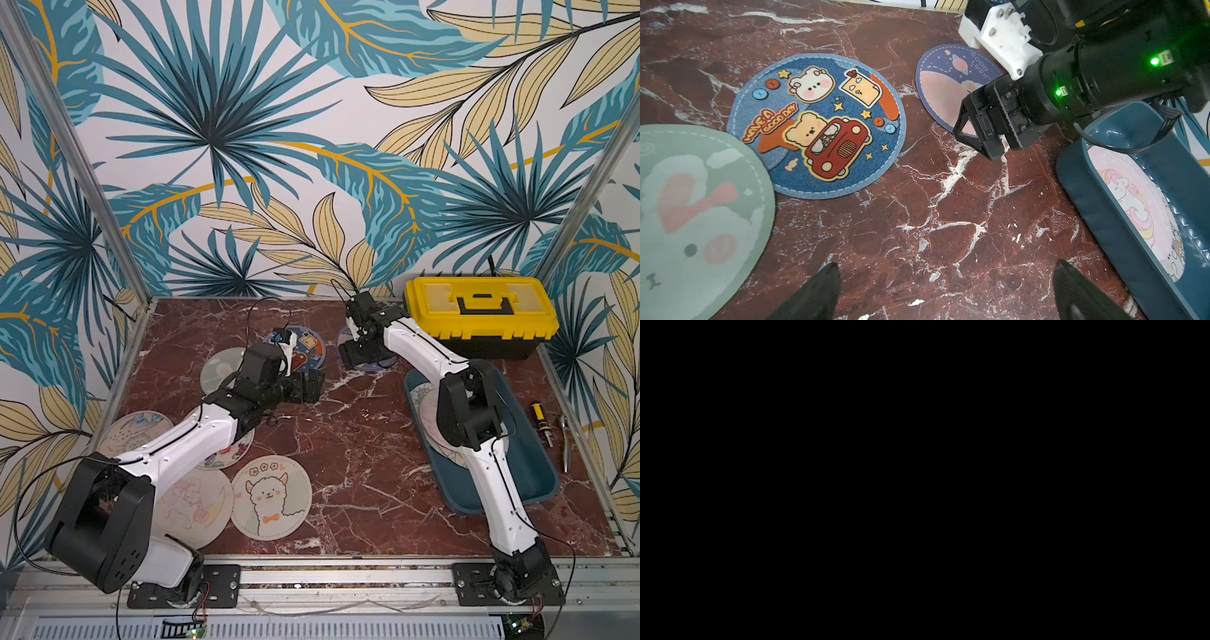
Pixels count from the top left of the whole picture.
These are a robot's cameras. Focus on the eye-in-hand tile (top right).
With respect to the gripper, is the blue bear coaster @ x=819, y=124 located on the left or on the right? left
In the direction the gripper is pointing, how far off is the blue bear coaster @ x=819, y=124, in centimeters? 17.1 centimeters
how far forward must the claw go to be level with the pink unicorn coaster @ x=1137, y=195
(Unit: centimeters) 22.5 centimeters
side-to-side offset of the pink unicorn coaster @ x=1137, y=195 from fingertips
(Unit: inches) right by 12.7 inches
